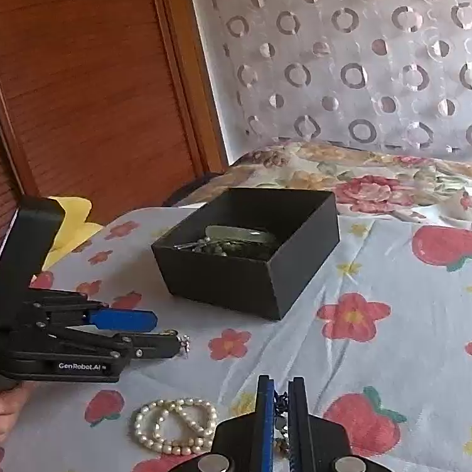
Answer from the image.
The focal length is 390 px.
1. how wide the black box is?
15.8 centimeters
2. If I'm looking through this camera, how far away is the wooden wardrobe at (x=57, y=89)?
82.4 centimeters
